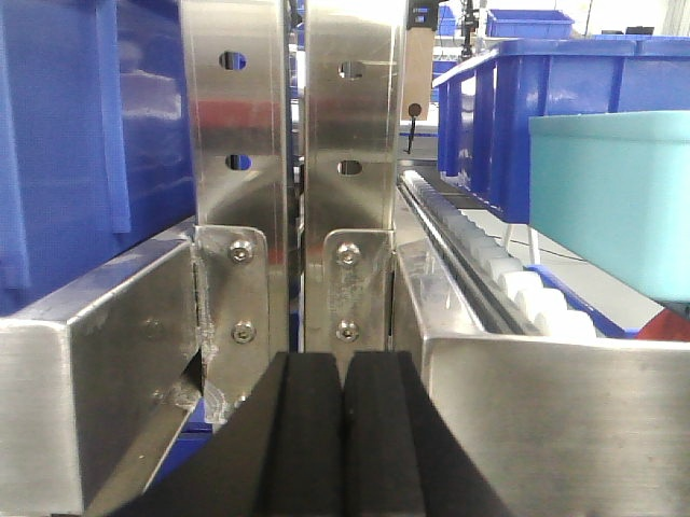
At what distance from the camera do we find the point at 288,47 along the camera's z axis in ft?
0.816

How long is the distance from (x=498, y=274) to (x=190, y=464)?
0.987 ft

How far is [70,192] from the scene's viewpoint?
27.0cm

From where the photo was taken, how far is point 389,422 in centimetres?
8.2

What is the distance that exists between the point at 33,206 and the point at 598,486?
9.60 inches

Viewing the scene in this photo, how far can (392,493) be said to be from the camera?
0.068 metres

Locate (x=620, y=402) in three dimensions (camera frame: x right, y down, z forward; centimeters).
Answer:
(8.8, 5.1, 16.3)

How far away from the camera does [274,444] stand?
80 mm

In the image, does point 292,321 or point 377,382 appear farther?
point 292,321

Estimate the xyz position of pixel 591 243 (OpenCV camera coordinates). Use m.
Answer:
(0.186, 0.006, 0.384)

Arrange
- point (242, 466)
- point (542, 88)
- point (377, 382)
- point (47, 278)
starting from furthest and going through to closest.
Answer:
1. point (542, 88)
2. point (47, 278)
3. point (377, 382)
4. point (242, 466)

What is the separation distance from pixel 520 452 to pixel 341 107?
0.566ft

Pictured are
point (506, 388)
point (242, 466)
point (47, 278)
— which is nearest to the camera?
point (242, 466)

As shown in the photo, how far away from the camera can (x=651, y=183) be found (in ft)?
0.964

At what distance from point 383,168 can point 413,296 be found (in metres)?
0.086

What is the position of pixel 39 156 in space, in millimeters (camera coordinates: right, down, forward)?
(-130, -35, 238)

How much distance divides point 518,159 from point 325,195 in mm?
305

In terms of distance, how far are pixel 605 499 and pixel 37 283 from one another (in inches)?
9.67

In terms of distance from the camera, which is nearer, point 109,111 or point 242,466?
point 242,466

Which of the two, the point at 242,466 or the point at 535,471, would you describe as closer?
the point at 242,466

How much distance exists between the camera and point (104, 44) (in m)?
0.282

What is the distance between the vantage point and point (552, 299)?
11.26 inches

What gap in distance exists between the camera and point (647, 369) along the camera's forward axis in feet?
0.528
